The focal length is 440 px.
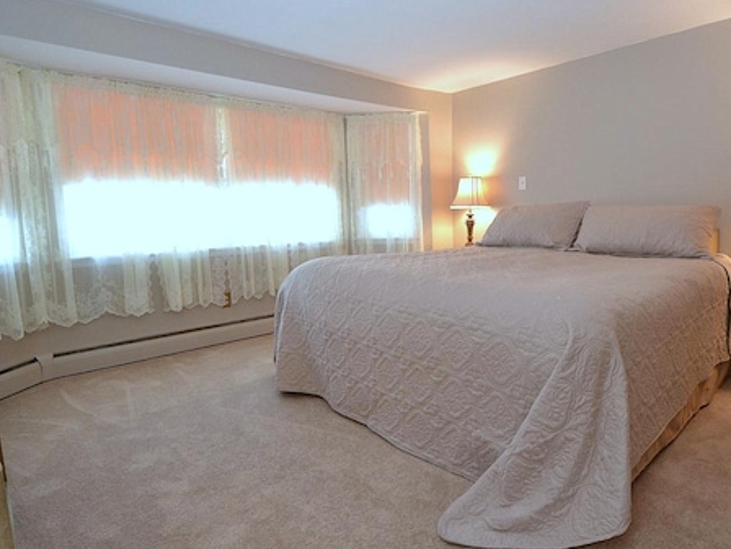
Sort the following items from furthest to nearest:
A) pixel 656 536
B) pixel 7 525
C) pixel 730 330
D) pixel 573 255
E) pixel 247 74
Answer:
pixel 247 74 > pixel 573 255 > pixel 730 330 > pixel 656 536 > pixel 7 525

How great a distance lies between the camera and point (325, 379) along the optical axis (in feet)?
7.73

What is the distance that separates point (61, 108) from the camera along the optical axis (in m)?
2.96

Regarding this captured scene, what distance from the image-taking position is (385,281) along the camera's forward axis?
6.60ft

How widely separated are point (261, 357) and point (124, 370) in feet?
2.81

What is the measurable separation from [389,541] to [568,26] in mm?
2943

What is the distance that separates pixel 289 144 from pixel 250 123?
1.22 feet

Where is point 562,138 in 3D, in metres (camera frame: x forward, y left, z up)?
(3.36, -1.61, 1.11)

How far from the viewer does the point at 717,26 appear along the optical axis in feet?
7.98

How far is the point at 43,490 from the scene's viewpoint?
1.84 m

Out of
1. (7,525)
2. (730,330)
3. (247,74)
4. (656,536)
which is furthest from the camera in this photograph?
(247,74)

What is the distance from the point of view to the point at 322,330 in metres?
2.31

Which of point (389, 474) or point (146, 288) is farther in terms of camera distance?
point (146, 288)

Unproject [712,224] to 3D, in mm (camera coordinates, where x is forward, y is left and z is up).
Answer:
(2368, -2070, 295)

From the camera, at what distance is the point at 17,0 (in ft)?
7.79

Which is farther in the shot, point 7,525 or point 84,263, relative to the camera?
point 84,263

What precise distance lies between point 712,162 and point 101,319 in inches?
165

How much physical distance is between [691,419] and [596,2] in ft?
7.38

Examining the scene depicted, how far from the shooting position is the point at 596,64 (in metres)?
3.05

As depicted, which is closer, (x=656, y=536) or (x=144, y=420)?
(x=656, y=536)

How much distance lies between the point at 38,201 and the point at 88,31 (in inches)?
42.1

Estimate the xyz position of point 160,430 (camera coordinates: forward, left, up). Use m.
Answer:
(2.26, 0.94, -0.73)

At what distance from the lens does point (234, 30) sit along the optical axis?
2.81 m
